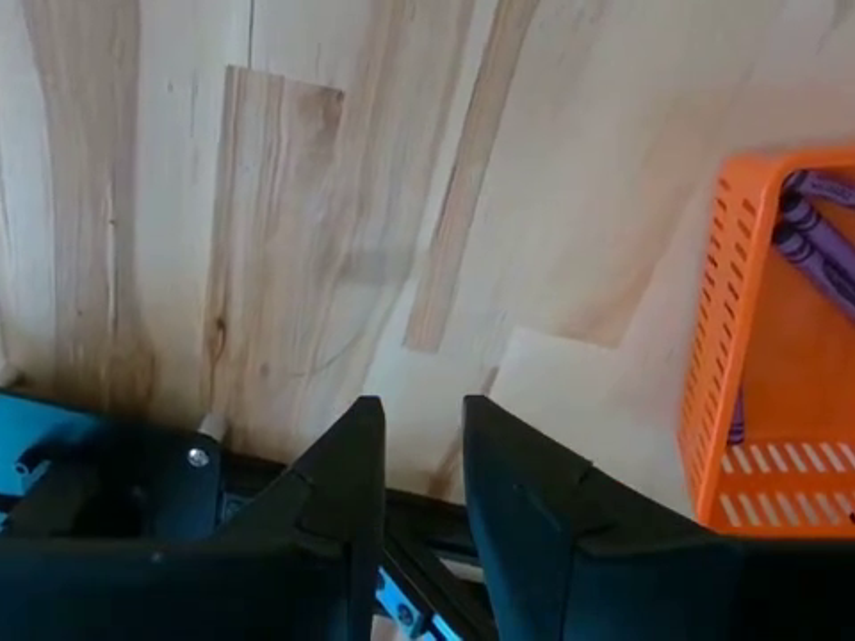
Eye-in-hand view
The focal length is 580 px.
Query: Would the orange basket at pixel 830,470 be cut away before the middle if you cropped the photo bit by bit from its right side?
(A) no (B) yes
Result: (B) yes
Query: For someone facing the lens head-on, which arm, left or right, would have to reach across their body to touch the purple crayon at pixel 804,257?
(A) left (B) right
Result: (B) right
